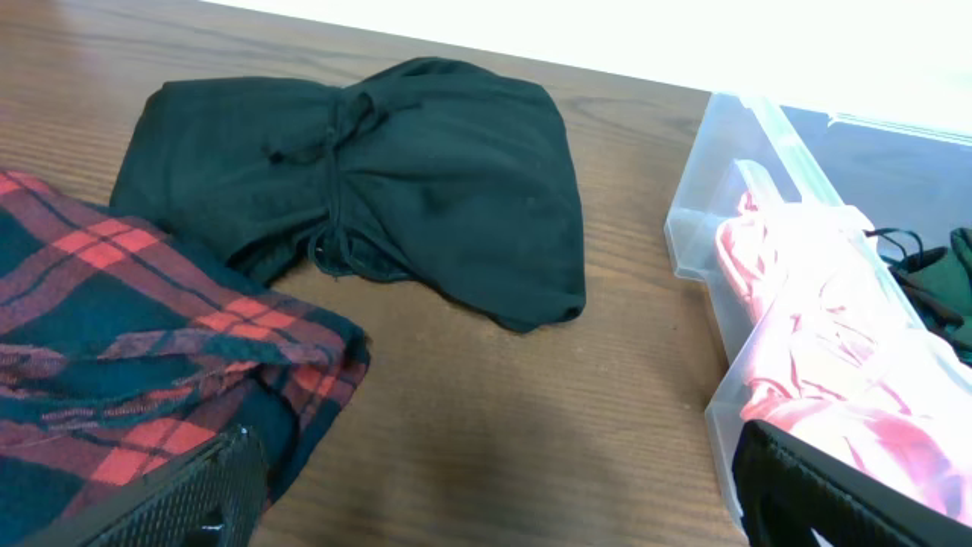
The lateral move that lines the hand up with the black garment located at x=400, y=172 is 2 inches left.
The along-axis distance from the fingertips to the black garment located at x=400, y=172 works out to 8 inches.
